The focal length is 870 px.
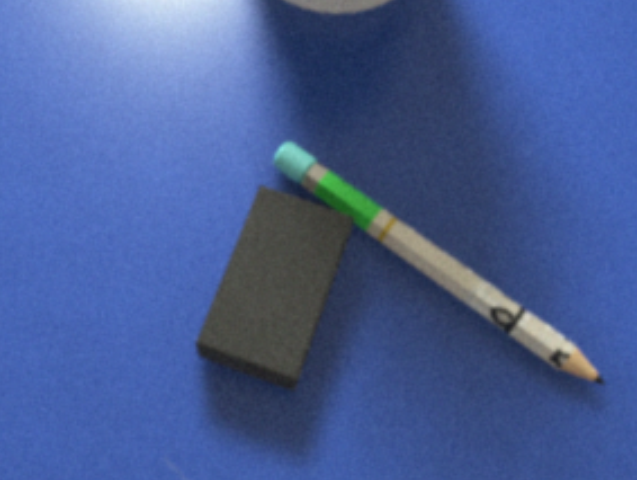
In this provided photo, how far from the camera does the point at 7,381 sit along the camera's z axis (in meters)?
0.25

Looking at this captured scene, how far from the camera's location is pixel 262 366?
0.24m

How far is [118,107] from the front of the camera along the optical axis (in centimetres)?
28.0

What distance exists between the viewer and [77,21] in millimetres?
290

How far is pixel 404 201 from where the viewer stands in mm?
275

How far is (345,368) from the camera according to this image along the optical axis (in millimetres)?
256

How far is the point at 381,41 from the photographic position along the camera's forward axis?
0.29 m

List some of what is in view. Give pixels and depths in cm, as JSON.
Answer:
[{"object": "block", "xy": [275, 287], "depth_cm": 24.5}, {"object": "pencil", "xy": [435, 262], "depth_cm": 25.9}]

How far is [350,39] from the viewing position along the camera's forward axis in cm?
29.4
